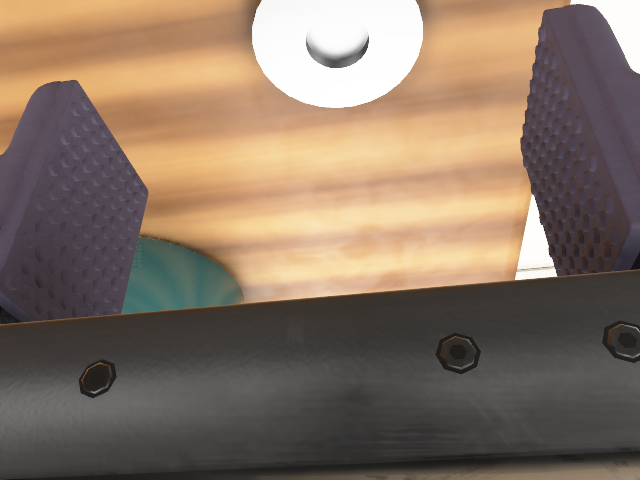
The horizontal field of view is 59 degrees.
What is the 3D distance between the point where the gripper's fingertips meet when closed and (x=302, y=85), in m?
0.106

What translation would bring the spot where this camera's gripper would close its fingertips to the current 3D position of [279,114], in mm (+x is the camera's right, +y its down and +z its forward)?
(-17, -27, 123)

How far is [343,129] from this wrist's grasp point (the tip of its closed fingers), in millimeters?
132

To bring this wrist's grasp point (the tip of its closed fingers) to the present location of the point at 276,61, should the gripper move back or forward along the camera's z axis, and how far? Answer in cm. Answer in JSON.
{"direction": "forward", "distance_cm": 9.0}

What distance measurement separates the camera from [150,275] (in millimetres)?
309

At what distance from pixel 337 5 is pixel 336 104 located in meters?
0.045

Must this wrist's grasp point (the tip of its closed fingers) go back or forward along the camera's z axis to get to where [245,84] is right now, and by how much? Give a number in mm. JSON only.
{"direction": "forward", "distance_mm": 109}

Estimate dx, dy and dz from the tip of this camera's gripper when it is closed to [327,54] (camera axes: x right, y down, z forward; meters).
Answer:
(0.005, -0.045, 0.094)

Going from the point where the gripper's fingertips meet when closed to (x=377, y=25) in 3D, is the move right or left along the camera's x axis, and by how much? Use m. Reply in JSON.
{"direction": "right", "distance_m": 0.023}

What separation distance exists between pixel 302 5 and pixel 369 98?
0.050 meters

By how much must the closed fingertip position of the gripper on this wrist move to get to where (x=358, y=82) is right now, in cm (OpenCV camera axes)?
(1.7, -3.5, 9.9)

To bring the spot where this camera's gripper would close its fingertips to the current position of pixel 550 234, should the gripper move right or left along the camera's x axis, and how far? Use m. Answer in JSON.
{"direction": "right", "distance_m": 0.049}

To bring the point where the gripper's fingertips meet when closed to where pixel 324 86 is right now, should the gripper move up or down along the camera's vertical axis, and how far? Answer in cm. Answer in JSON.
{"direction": "up", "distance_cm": 3.4}

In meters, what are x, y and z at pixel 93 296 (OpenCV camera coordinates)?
(-0.047, 0.012, 0.118)

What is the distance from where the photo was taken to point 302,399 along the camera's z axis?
6.3 cm

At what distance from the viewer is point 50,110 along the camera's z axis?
114 mm

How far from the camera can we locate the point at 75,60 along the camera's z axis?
0.227 meters

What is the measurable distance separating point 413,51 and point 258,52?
0.195 ft

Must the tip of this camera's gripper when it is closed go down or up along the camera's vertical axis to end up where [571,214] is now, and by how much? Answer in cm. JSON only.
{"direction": "down", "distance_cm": 2.4}

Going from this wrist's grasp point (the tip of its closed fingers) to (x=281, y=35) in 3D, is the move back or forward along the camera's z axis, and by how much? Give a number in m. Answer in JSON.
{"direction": "forward", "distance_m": 0.081}
